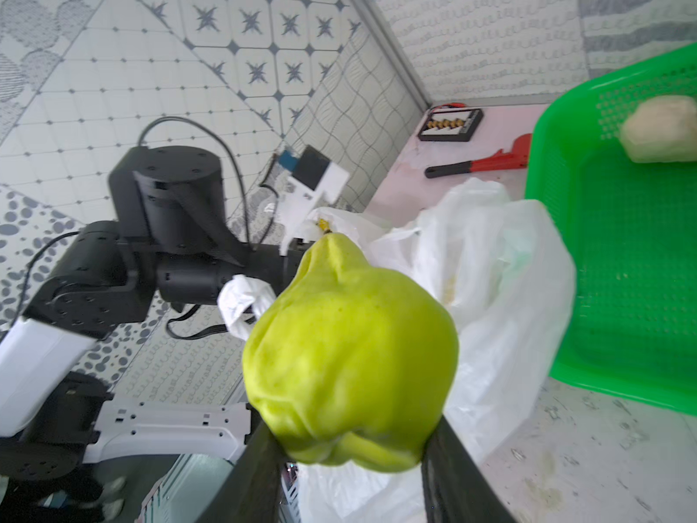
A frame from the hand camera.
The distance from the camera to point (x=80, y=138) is 19 in.
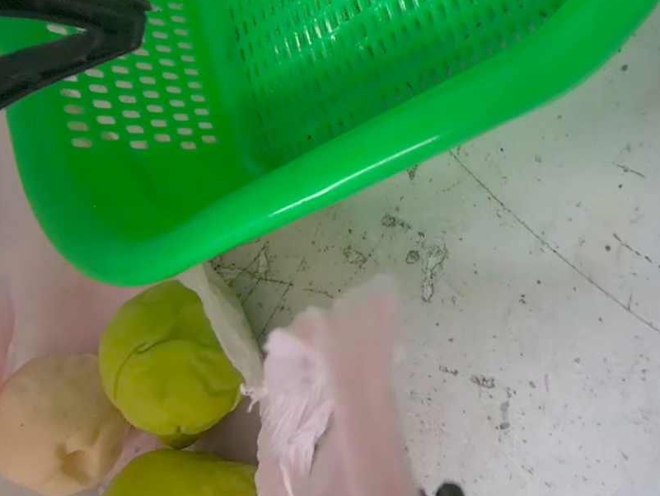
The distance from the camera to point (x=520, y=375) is 9 in.
